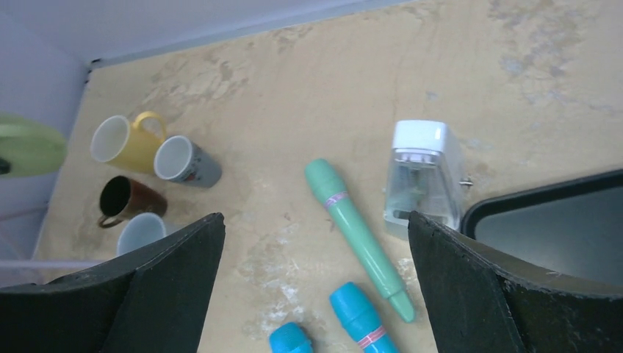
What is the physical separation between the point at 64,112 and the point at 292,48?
1.955 feet

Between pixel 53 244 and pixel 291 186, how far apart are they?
1.718ft

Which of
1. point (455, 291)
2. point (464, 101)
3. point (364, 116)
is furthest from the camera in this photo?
point (364, 116)

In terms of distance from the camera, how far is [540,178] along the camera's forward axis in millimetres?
379

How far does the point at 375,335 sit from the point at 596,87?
401 millimetres

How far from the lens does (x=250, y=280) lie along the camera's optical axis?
1.530 feet

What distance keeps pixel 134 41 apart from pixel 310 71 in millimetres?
464

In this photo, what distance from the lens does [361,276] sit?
16.34 inches

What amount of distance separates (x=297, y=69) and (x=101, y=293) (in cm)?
53.2

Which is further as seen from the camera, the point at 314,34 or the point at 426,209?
the point at 314,34

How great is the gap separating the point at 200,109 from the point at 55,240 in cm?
39.9

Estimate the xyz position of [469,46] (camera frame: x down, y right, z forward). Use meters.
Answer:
(-0.194, 0.219, 0.458)

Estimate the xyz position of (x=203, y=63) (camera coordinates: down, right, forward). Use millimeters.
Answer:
(-234, -227, 634)

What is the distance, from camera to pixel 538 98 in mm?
405

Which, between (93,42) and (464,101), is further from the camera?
(93,42)

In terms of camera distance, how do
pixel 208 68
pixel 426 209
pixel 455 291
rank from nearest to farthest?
pixel 455 291, pixel 426 209, pixel 208 68

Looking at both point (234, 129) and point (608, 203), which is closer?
point (608, 203)

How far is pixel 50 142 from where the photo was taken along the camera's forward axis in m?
0.392

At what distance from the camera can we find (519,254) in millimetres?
363

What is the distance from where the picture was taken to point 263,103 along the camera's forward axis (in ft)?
1.818

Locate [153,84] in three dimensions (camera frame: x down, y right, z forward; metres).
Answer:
(-0.202, -0.347, 0.669)

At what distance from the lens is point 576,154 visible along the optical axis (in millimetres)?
373

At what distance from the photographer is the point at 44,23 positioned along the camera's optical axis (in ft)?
2.254
